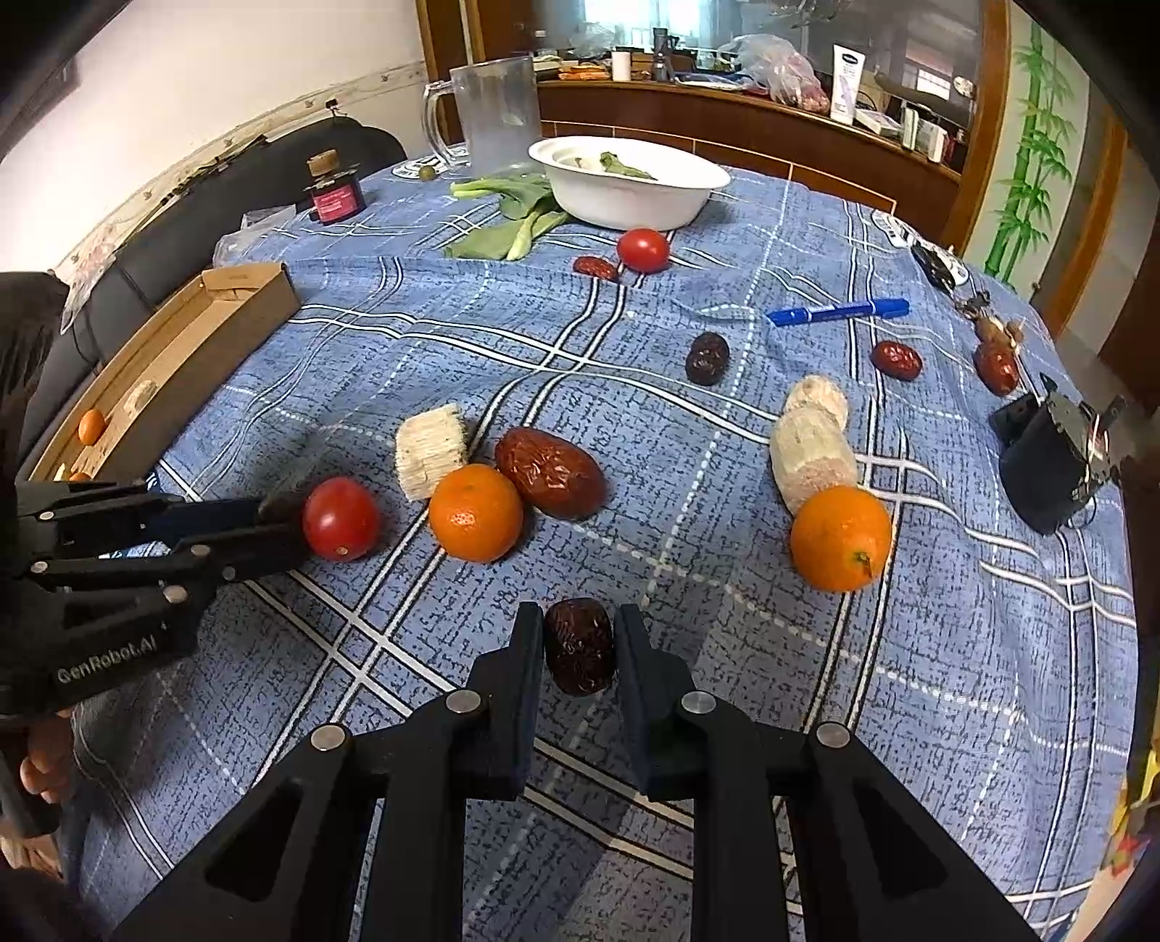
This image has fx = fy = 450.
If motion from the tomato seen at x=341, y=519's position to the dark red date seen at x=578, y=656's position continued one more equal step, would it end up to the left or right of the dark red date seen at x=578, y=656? Right
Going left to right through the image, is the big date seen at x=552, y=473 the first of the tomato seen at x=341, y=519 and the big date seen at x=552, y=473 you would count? No
